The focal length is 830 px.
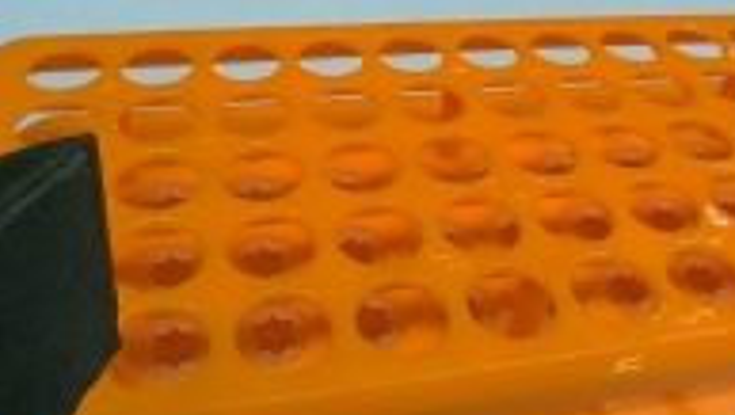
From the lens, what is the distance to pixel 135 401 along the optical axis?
0.485ft

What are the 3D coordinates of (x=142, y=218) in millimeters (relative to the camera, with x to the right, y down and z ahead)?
(-46, 2, 178)

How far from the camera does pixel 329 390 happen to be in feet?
0.493

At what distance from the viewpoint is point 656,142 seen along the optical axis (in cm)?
20.6

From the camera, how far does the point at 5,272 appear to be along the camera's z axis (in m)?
0.073

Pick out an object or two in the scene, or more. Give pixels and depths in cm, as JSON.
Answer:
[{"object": "rack", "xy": [451, 234], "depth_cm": 18.4}]

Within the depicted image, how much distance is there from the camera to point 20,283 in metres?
0.075

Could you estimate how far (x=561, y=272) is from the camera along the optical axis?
0.173m

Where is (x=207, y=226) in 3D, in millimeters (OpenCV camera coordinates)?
(-33, 4, 178)

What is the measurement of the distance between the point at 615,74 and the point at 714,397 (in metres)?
0.093

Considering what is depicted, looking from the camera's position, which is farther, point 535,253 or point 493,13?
point 493,13

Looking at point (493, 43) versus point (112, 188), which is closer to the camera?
point (112, 188)

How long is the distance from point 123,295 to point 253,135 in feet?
0.175

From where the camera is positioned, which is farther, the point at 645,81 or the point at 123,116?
the point at 645,81

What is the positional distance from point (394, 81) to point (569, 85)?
50 mm

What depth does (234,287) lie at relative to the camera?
0.546 feet

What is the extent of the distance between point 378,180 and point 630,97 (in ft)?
0.255

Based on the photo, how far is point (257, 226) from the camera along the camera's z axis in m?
0.180
